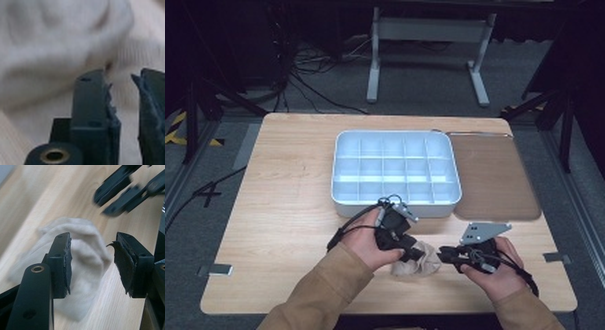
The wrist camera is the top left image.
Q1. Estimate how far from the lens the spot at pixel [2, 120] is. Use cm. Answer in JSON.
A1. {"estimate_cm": 17.1}

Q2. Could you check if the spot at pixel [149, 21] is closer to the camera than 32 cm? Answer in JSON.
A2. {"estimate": true}

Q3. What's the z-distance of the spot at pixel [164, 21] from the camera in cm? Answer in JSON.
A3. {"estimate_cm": 18.7}

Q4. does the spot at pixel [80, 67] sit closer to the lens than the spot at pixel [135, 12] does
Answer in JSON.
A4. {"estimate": true}

